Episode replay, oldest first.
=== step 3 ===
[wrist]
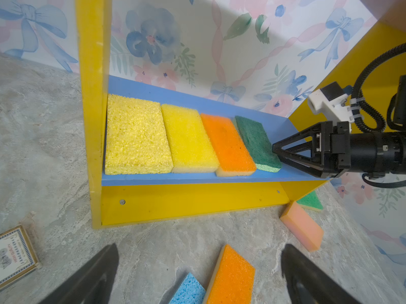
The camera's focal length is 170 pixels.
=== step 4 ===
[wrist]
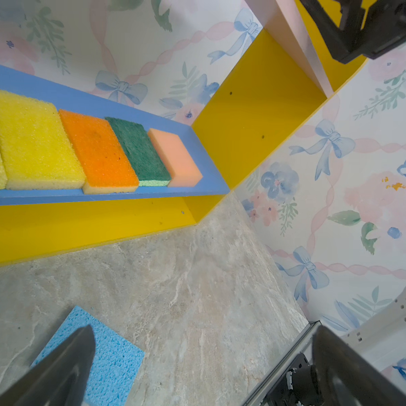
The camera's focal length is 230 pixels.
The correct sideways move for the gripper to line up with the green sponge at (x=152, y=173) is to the left.
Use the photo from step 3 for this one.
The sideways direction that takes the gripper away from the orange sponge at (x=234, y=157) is left.
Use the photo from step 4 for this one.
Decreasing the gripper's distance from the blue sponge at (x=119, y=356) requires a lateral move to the left.
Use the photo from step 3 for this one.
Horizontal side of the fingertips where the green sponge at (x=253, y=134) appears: right
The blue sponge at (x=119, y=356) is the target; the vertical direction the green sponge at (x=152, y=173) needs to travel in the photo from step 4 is down.
